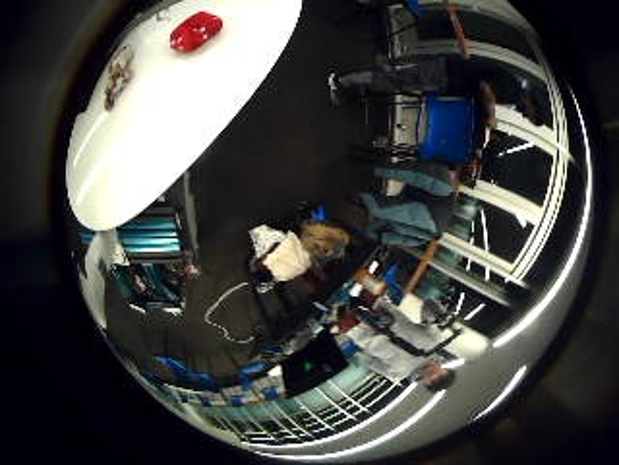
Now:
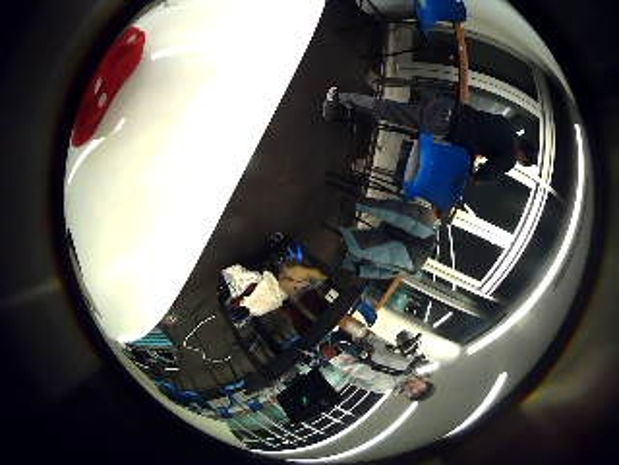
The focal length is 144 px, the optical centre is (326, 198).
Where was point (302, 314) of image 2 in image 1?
[325, 284]
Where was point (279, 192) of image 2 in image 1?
[303, 162]
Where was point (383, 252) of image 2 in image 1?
[403, 211]
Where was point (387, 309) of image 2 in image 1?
[416, 297]
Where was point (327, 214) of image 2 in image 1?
[351, 189]
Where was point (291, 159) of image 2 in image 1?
[311, 133]
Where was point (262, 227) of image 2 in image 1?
[288, 194]
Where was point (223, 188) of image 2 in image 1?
[255, 83]
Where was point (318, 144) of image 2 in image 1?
[335, 120]
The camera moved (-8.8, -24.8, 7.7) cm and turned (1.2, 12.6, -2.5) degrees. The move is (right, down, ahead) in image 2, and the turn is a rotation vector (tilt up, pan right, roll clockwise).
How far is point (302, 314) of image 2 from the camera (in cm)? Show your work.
Same point in image 1: (325, 284)
Lens distortion: too large to triangulate
Depth by eye ≈ 107.1 cm
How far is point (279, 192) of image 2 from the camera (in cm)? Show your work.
Same point in image 1: (303, 162)
Lens distortion: small
With the camera's turn undone = (303, 162) rotated by (-1.2, -12.6, 2.5) degrees = (271, 161)
Disparity in y = 161 - 192 = -31 px
Pixels from centre = 161 - 198 = -37 px
Depth = (focal length · move down - pixels from centre · move ahead) / disparity = (144 · (-24.8) - (-37) · 7.7) / (-31) = (-3571.2 - (-284.9)) / (-31) = -3286.3 / (-31) = 106.0 cm
